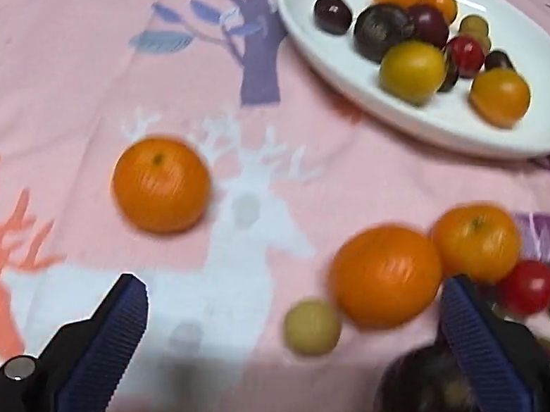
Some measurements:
Input: Width of the small yellow fruit at 311,325 please. (in cm) Digits only.
Output: 2.3
Input: The dark fruit at 429,395 from the red tomato at 529,286, distance, in cm? Digits only.
Output: 7.4
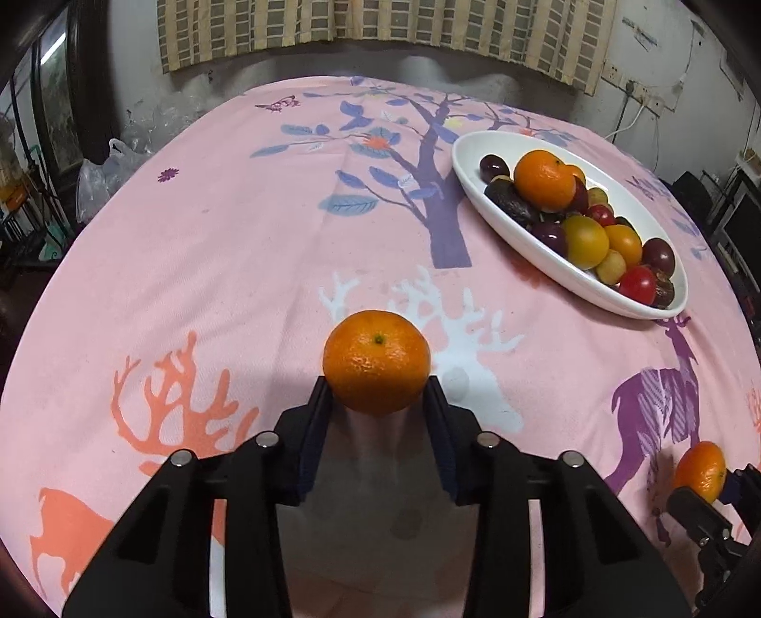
Input: Width of the orange please. (in cm) Digits only.
Output: 4.2
Input: The orange at 377,362 from the pink tablecloth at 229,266, distance, in cm? Digits only.
Output: 11.4
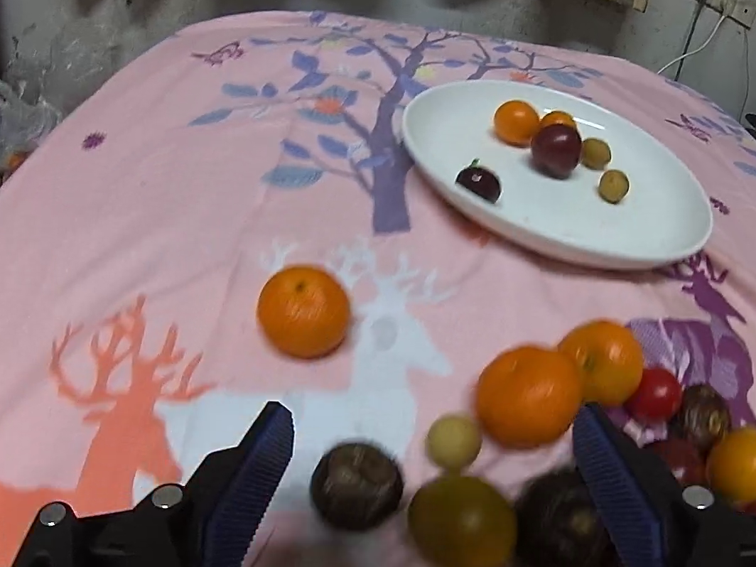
Input: Width of the lone orange please. (in cm) Digits only.
Output: 4.4
Input: The pink tablecloth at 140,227 from the dark round fruit at 357,487, distance, in cm? Digits only.
Output: 21.0
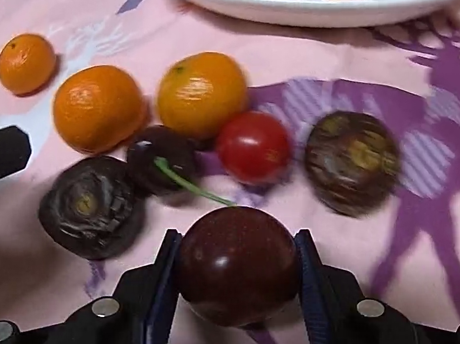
Input: Width of the red tomato please. (in cm) Digits only.
Output: 2.8
Input: The red tomato at 253,145 from the dark red cherry at 237,280, distance, in cm? Digits only.
Output: 5.5
